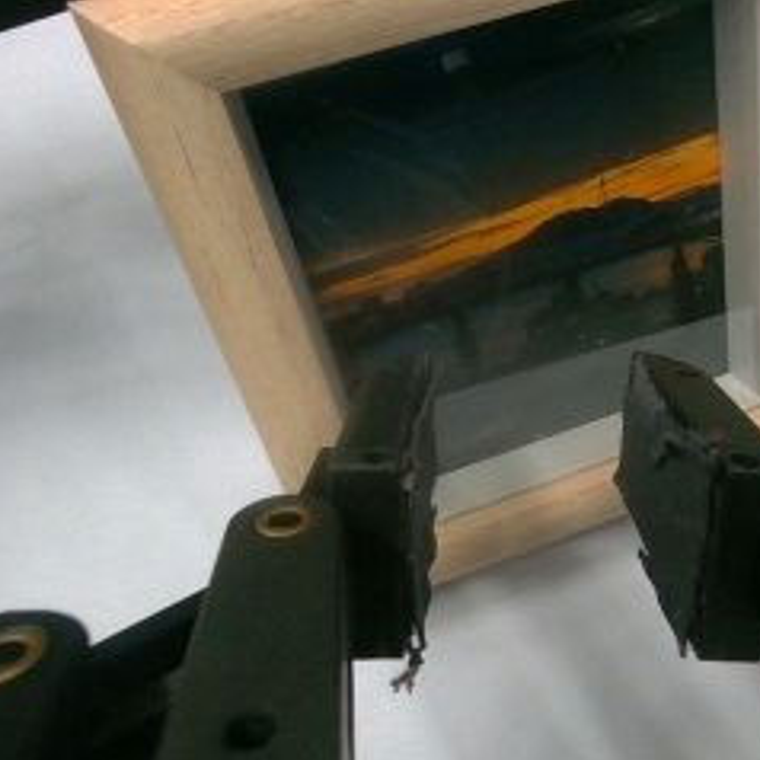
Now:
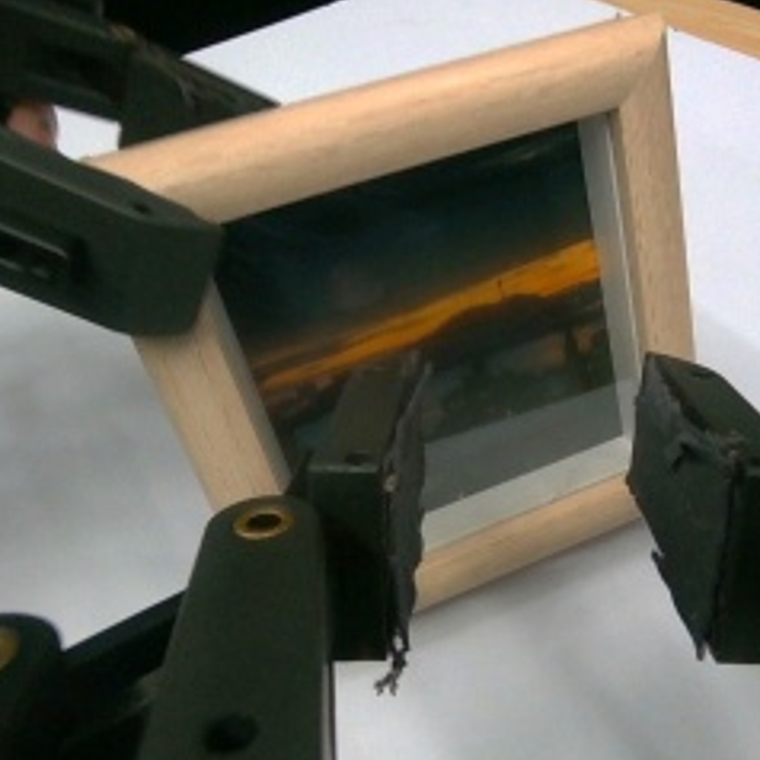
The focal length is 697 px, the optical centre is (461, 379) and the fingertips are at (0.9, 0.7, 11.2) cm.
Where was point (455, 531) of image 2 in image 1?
[529, 478]
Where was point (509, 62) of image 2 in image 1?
out of view
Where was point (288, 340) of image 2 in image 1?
[351, 242]
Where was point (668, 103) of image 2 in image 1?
out of view
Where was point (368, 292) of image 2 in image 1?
[445, 188]
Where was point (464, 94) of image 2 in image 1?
out of view
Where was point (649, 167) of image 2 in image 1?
out of view
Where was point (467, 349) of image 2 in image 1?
[559, 264]
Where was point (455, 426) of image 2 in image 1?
[539, 355]
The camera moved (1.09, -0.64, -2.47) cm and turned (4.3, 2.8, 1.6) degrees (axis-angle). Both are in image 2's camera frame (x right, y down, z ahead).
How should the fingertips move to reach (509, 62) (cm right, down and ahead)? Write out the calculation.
Match in image 1: out of view, so can't triangulate
Depth by eye ≈ 13.6 cm
Right of the camera = (x - centre x) · depth / focal length = (509 - 461) · 13.6 / 697 = 0.9 cm
Down from the camera = (y - centre y) · depth / focal length = (62 - 379) · 13.6 / 697 = -6.2 cm
From the fingertips = (right, down, depth) - fingertips = (0.9, -6.2, 13.6) - (0.9, 0.7, 11.2) = (0.0, -6.9, 2.4) cm
Between the fingers? no
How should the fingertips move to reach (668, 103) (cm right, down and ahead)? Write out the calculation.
Match in image 1: out of view, so can't triangulate
Depth by eye ≈ 14.6 cm
Right of the camera = (x - centre x) · depth / focal length = (668 - 461) · 14.6 / 697 = 4.3 cm
Down from the camera = (y - centre y) · depth / focal length = (103 - 379) · 14.6 / 697 = -5.8 cm
From the fingertips = (right, down, depth) - fingertips = (4.3, -5.8, 14.6) - (0.9, 0.7, 11.2) = (3.4, -6.5, 3.4) cm
Between the fingers? no
